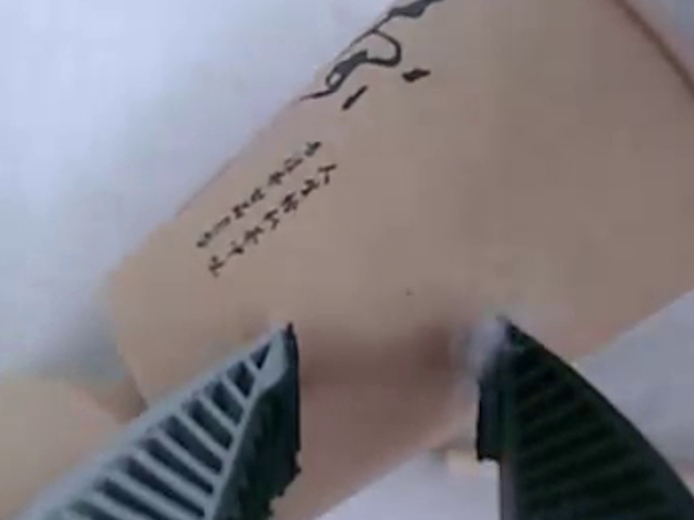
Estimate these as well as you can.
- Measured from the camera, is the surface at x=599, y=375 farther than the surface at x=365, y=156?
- yes
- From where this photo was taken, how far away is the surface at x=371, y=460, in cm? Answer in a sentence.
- That's 13.7 cm.
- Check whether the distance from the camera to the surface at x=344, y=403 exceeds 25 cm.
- no
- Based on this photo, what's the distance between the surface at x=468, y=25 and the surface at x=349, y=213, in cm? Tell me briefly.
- 3.1 cm or so.
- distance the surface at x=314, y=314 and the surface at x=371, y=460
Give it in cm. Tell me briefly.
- Estimated: 2.4 cm.
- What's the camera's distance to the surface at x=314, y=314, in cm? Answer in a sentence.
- The surface at x=314, y=314 sits about 13.2 cm away.
